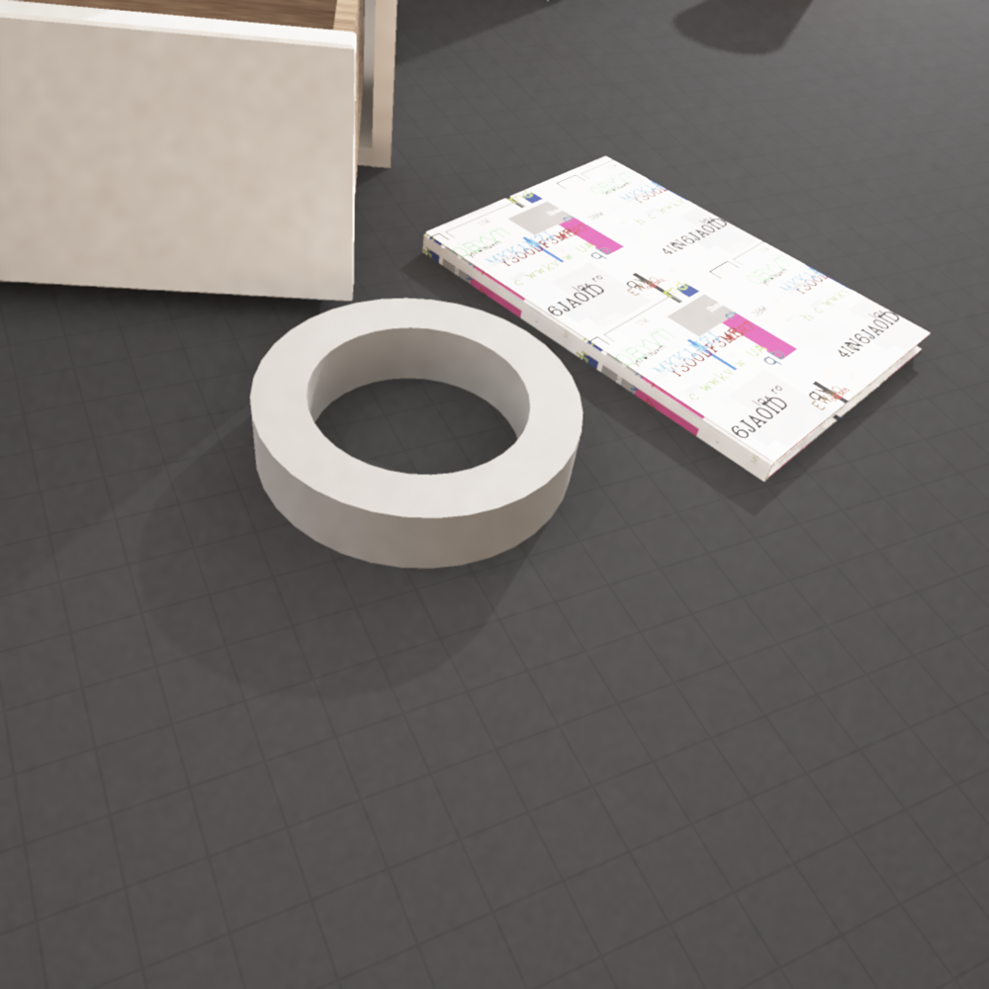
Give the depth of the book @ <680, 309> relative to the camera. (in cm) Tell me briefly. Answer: Looks like 40.8 centimetres.
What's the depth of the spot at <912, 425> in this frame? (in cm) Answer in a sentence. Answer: Its depth is about 38.7 centimetres.
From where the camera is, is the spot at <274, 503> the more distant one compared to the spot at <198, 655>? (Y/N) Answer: Y
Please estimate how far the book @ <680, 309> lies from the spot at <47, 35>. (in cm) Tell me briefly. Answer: 25.2 centimetres
